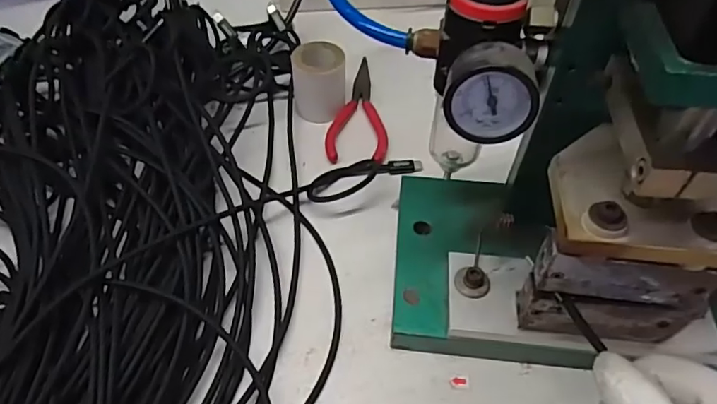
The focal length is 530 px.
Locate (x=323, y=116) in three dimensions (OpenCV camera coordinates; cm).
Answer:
(-2.8, -6.7, 42.0)

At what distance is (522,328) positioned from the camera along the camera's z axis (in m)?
0.28

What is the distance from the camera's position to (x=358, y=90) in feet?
1.47

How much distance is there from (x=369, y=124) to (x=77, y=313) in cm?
24.6

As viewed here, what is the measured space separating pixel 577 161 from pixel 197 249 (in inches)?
8.50

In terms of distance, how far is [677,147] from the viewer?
204 mm

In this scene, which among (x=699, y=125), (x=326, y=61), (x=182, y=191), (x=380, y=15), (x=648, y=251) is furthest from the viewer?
(x=380, y=15)

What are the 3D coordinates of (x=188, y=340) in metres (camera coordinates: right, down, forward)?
(-0.095, 0.077, 0.294)

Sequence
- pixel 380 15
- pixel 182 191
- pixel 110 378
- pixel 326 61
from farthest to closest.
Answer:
pixel 380 15 → pixel 326 61 → pixel 182 191 → pixel 110 378

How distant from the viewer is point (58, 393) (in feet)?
0.85

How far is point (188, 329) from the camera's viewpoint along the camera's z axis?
11.63 inches

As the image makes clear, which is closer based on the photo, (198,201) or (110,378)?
(110,378)

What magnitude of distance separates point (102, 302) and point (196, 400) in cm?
7.5

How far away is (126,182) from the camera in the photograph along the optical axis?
13.51 inches

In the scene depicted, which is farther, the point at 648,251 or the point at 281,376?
the point at 281,376

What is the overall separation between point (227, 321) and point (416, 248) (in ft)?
0.40

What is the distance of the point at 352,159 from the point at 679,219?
224mm

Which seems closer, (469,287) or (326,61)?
(469,287)

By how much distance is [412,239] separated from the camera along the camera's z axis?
0.34 metres

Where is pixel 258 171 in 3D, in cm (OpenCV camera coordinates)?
(-7.4, -2.2, 38.7)

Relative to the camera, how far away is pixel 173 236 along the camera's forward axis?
318 millimetres

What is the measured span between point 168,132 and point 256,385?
0.19m

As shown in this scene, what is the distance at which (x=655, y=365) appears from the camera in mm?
225
